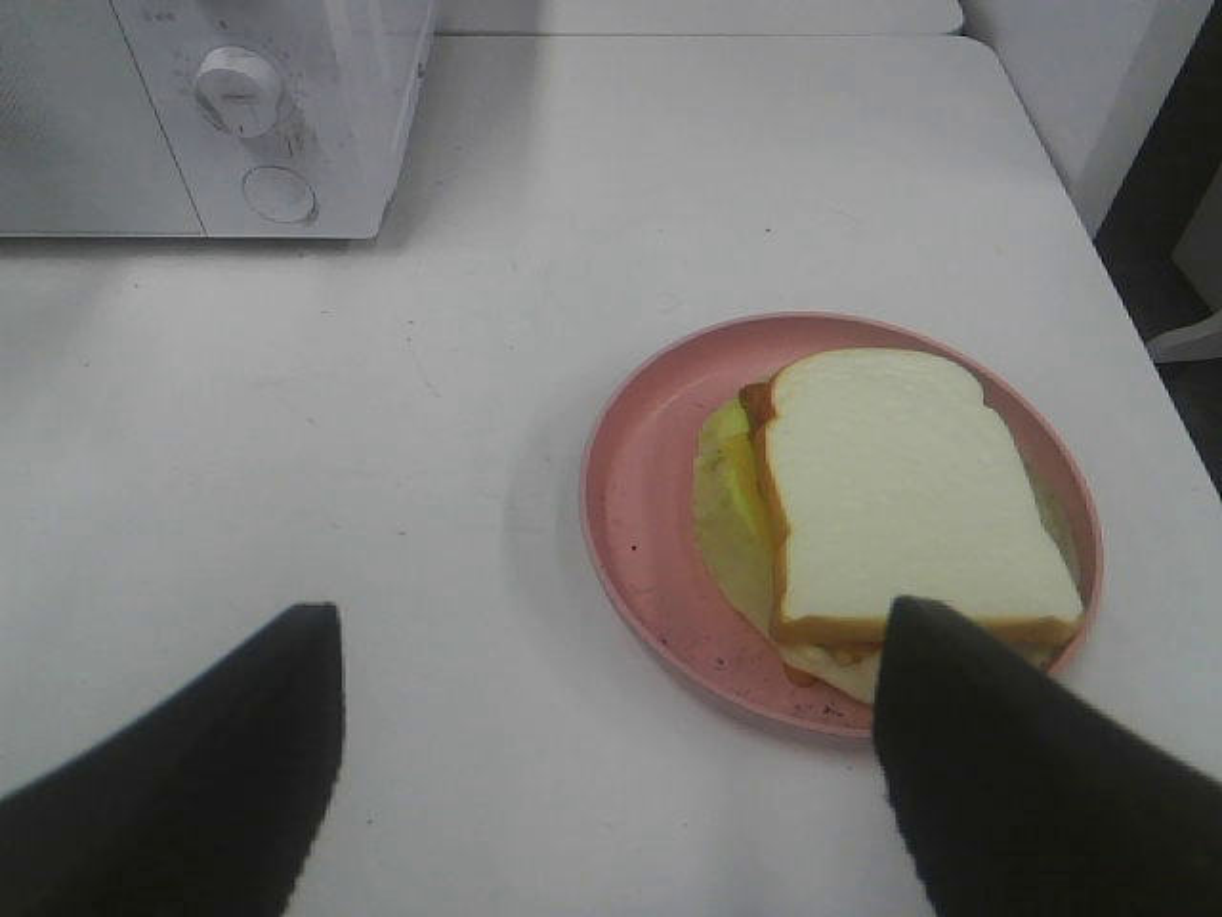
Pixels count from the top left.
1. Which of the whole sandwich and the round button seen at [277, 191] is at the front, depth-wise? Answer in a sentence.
In this photo, of the whole sandwich and the round button seen at [277, 191], the one closer to the camera is the whole sandwich.
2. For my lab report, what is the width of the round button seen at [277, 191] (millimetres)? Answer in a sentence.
The real width of the round button seen at [277, 191] is roughly 35 mm.
